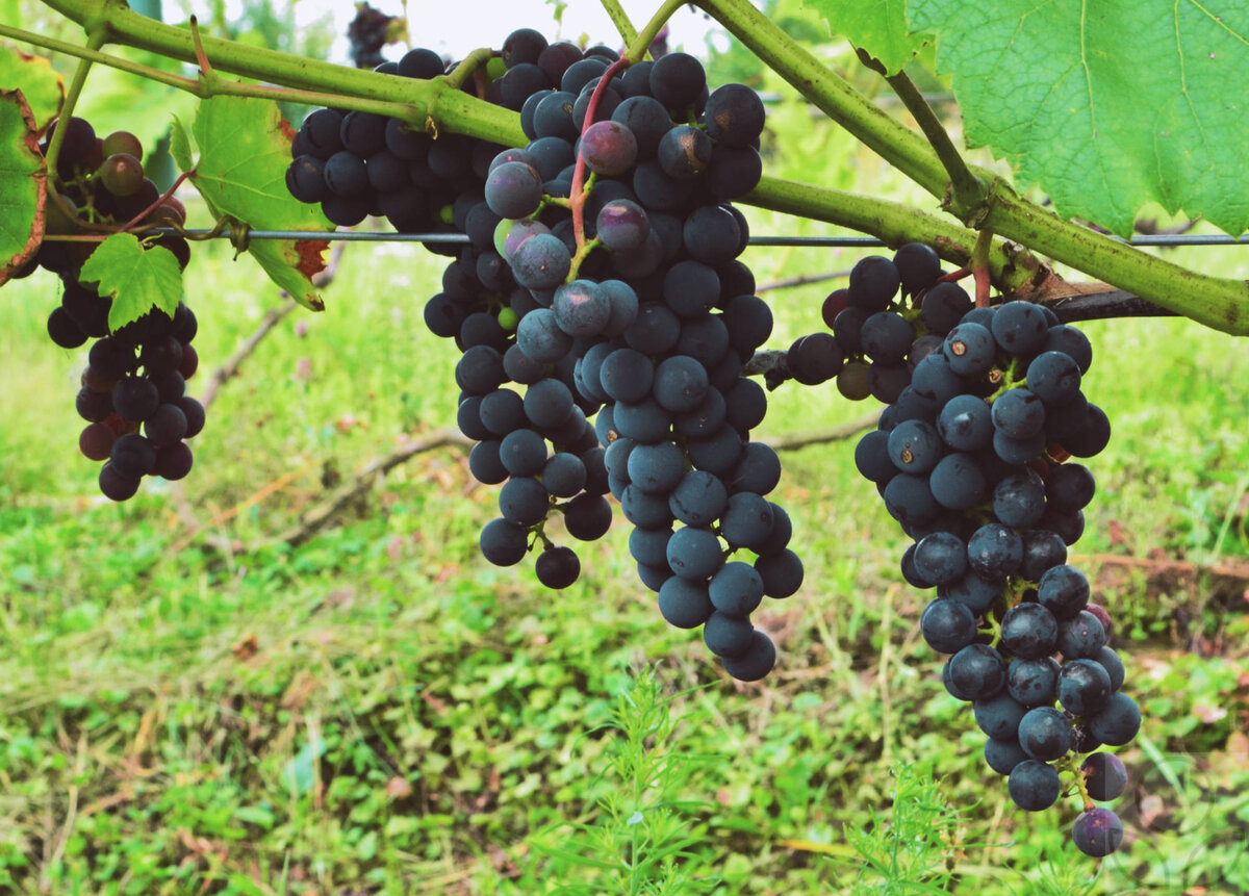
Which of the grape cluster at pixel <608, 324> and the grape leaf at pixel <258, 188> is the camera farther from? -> grape leaf
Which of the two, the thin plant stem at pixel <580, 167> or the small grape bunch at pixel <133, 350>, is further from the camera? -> small grape bunch
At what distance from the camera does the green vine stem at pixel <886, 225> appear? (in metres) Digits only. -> 0.480
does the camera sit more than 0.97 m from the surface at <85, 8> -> no
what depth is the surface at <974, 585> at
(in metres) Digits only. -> 0.456
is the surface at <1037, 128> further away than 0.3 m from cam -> yes
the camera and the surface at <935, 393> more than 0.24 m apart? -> yes
